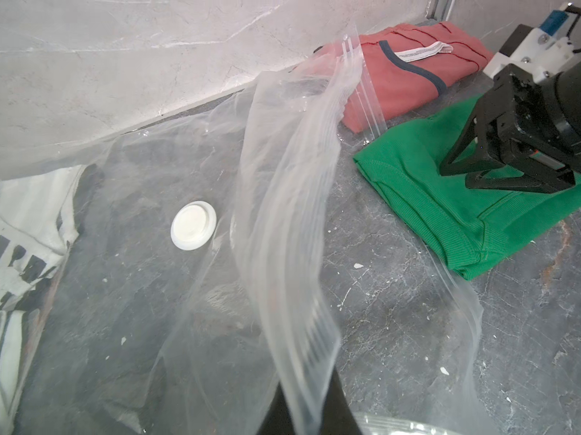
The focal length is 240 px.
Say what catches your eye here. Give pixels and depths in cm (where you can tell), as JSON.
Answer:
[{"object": "green garment", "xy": [433, 218], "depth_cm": 23.3}, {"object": "vacuum bag", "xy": [286, 211]}, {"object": "red garment", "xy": [394, 85], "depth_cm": 34.3}]

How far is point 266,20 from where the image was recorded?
396 millimetres

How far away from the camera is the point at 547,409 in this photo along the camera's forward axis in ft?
0.57

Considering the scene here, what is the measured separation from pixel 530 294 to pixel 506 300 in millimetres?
23

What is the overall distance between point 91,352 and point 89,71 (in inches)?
13.48

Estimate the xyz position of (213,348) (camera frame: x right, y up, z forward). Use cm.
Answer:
(-6.8, -11.0, 23.1)

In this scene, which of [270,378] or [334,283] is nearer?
[270,378]

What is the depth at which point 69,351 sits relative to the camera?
250 mm

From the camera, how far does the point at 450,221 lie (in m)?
0.23

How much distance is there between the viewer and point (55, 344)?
255 mm

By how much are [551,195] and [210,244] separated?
342 millimetres

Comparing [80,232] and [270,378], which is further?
[80,232]

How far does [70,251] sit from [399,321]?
366 mm

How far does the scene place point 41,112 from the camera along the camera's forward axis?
1.215 feet

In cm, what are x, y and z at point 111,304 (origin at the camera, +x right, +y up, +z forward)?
(-18.0, -8.2, 26.5)

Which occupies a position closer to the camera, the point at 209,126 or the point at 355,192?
the point at 355,192

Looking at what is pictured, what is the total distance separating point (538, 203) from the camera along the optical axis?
20.9cm

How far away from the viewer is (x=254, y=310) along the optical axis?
241mm
